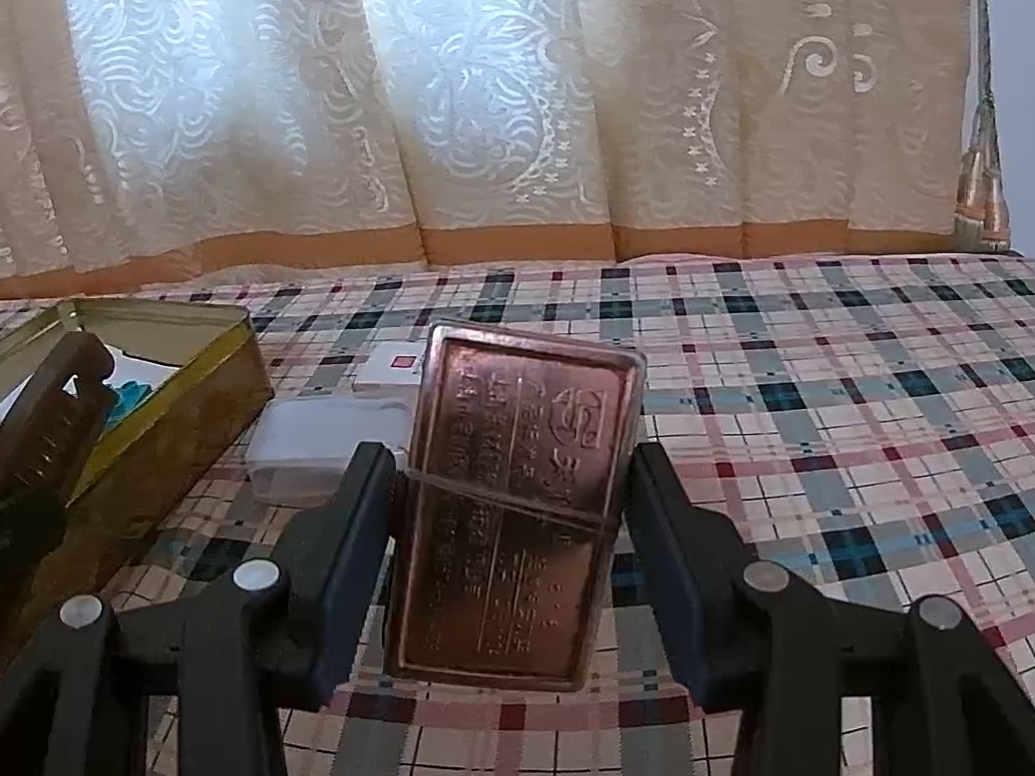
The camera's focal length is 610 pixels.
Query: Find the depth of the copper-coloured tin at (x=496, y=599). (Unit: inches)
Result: Estimated at 4 in.
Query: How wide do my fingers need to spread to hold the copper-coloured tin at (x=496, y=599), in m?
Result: Close to 0.04 m.
